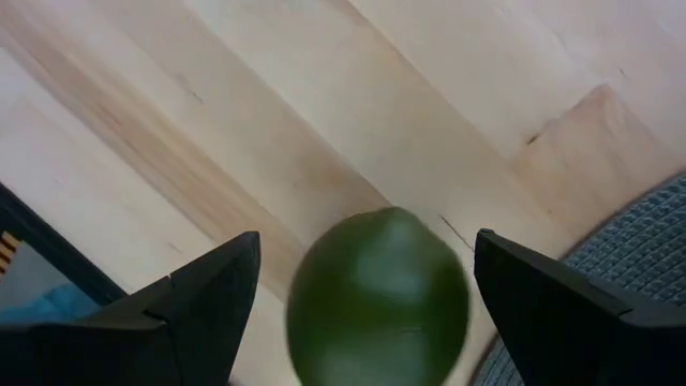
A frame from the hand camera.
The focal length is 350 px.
* **hand-cam up/down offset from the tool axis to the dark green avocado near [377, 317]:** Down 1.5 cm
